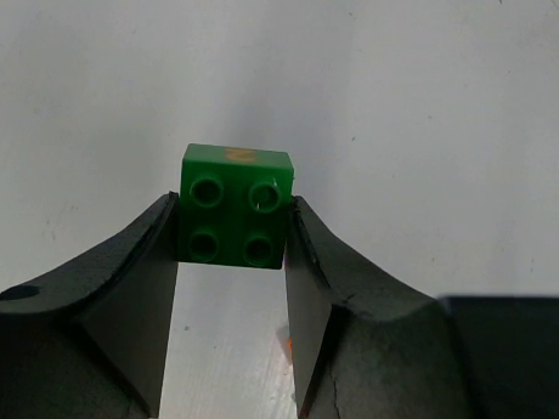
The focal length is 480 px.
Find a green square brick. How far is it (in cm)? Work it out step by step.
Position in the image: (235, 191)
Opposite edges: (229, 265), (240, 148)
Size in the image = √((240 − 229)² + (265 − 148)²) = 118 px
Physical size ≈ 3.5 cm
Distance = focal length × physical size ÷ size in the image = 480 × 3.5 ÷ 118 = 14.2 cm
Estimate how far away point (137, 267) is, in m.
0.091
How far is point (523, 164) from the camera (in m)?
0.387
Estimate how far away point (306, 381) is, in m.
0.088
